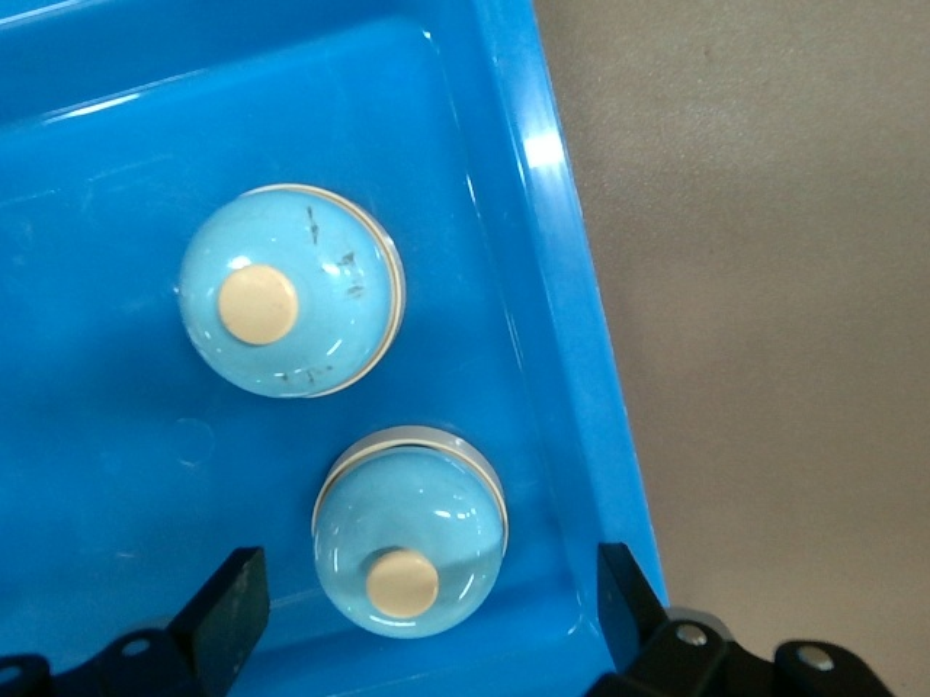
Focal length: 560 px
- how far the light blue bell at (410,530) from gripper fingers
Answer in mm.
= 12
